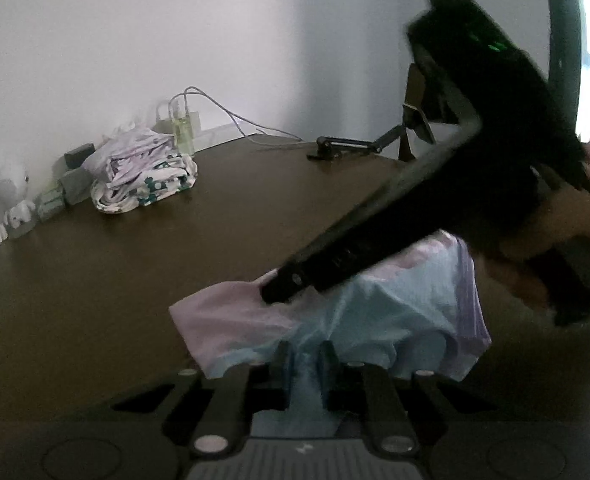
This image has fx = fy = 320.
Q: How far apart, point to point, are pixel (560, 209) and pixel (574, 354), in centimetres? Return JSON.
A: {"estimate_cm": 13}
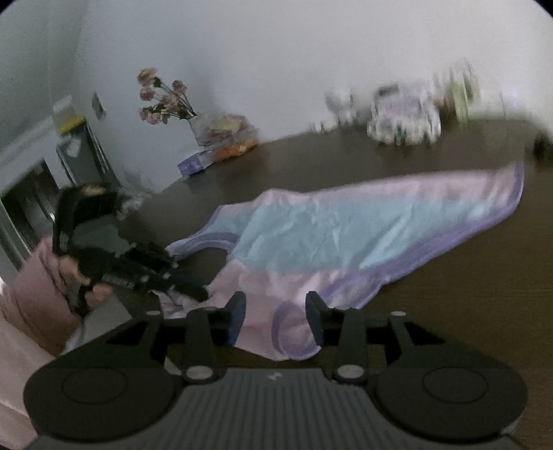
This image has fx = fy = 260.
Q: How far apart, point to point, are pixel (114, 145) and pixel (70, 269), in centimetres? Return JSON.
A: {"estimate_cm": 271}
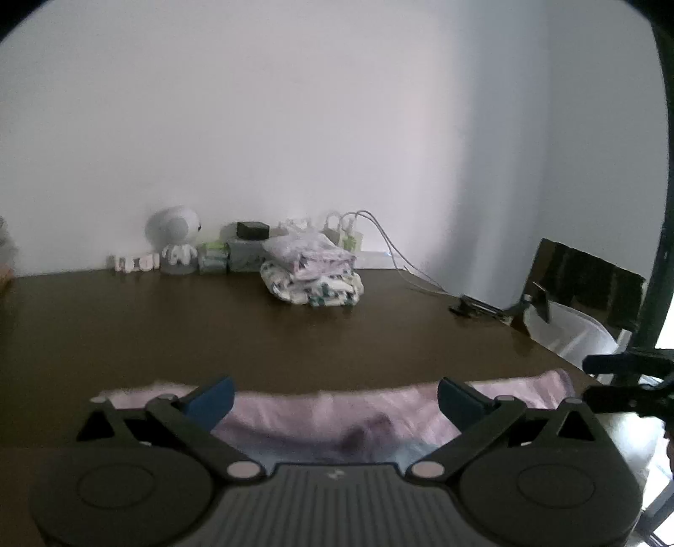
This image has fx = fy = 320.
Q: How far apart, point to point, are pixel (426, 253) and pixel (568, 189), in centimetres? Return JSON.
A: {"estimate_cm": 71}
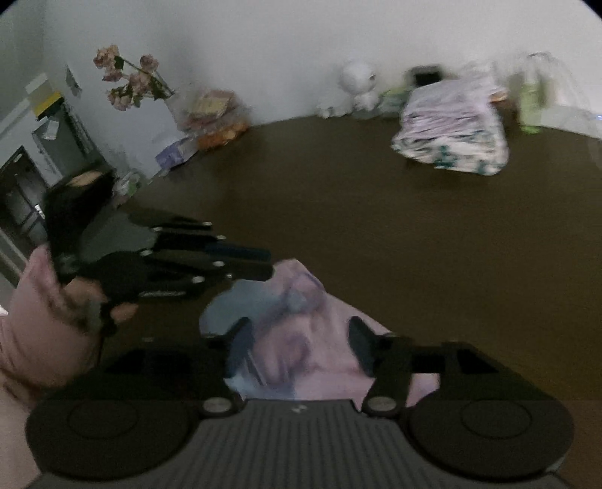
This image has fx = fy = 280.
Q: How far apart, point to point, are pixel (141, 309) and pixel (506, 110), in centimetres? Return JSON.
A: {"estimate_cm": 71}
